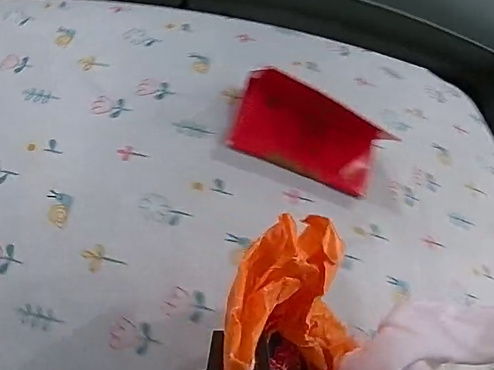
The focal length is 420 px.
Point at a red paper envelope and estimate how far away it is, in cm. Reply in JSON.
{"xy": [289, 122], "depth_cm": 25.6}
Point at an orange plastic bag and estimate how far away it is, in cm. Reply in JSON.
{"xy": [285, 274], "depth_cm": 11.7}
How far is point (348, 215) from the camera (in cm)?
24.7
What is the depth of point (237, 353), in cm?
9.8
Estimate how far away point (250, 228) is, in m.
0.227
